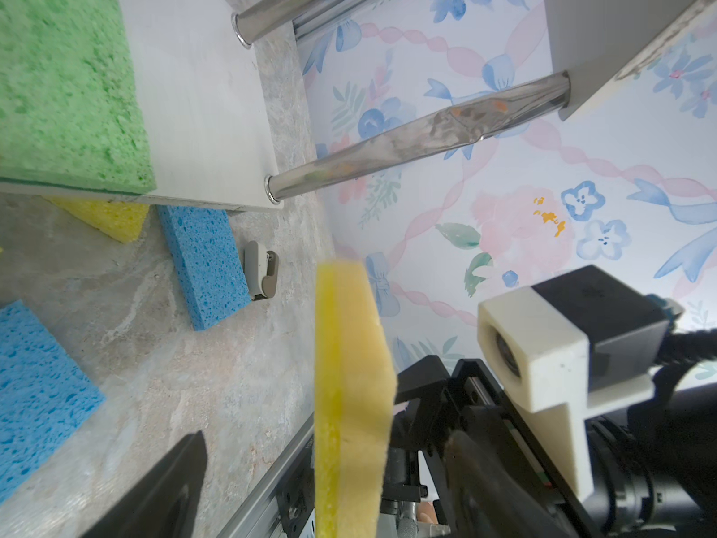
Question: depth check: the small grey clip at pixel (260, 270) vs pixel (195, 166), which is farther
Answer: the small grey clip at pixel (260, 270)

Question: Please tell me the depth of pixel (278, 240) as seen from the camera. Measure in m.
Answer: ~0.439 meters

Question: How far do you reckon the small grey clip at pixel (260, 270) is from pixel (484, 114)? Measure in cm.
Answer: ~26.4 centimeters

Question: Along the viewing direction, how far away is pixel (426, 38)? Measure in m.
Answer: ~0.626 meters

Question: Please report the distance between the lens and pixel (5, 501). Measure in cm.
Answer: ~13.8 centimeters

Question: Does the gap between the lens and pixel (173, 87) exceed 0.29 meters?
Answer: no

